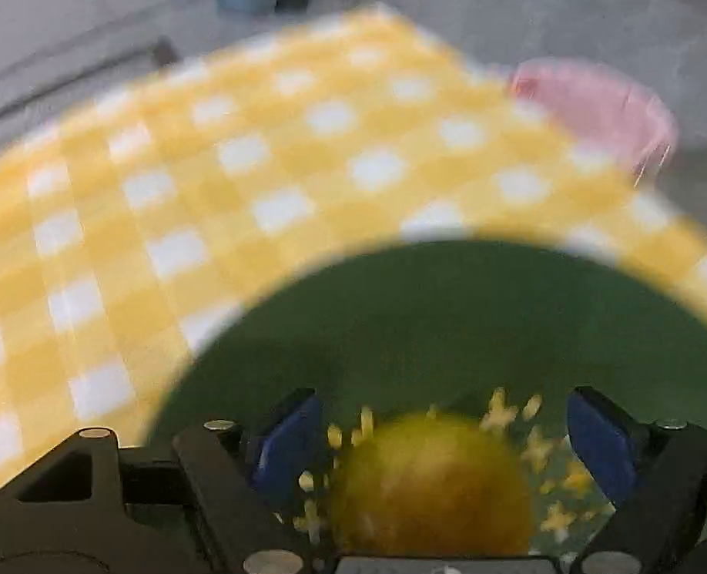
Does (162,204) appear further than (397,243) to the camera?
Yes

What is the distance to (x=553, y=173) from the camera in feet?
1.037

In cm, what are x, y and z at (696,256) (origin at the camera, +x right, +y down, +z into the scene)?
(18.6, -1.6, 27.4)

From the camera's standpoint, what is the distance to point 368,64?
1.289 feet

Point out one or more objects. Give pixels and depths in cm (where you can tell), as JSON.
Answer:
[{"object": "yellow checked tablecloth", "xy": [149, 211], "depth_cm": 30.6}, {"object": "green plate", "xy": [442, 317], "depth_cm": 19.7}, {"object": "yellow-brown fruit", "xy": [436, 488]}]

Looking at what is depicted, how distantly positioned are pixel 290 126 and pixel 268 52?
100mm

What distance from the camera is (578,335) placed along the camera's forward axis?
0.188m

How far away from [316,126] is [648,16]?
152.9 centimetres

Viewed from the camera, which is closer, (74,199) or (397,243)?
(397,243)

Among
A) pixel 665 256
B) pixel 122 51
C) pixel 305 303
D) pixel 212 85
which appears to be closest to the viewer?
pixel 305 303

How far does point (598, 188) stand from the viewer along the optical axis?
308 mm

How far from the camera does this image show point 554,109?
0.715m

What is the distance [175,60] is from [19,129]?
1.290 feet

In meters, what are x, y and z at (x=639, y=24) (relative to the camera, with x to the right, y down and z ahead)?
(0.787, -0.745, 1.357)

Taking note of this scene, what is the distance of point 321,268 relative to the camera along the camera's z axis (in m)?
0.181

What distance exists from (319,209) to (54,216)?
0.524ft

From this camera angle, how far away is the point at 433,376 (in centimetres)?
20.4

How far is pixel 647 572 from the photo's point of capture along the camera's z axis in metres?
0.055
